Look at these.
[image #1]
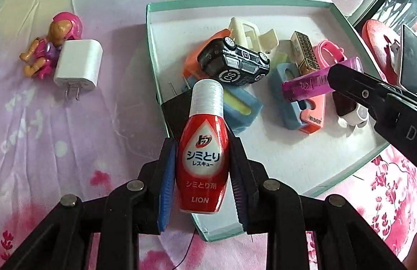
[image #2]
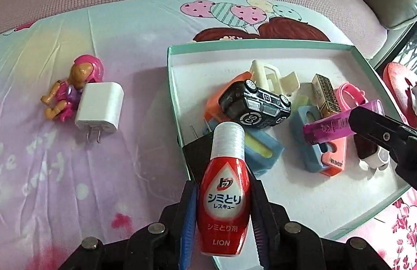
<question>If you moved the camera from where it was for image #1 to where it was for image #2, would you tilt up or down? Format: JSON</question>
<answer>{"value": "up"}</answer>
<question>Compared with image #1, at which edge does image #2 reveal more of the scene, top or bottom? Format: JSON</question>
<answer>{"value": "top"}</answer>
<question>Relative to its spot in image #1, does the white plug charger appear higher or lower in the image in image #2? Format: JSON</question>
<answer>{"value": "lower"}</answer>
